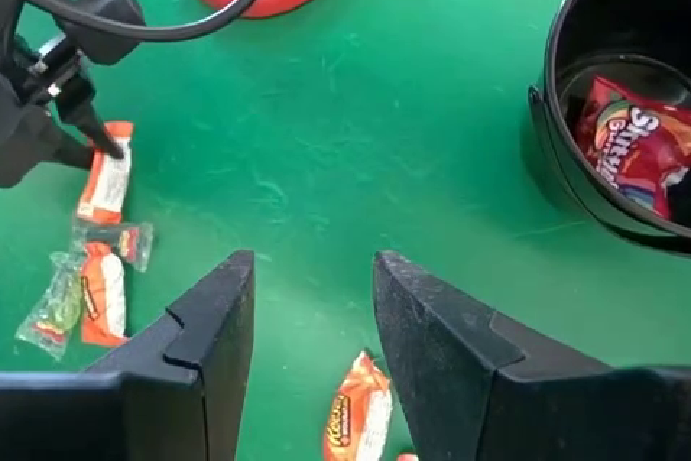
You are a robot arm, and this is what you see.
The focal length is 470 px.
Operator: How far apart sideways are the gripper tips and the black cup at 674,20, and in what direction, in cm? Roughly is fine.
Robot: 21 cm to the right, approximately.
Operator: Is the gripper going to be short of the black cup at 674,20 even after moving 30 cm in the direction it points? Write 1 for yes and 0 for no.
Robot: 0
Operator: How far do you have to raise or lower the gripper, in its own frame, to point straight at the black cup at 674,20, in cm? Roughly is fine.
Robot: Shift 6 cm up.
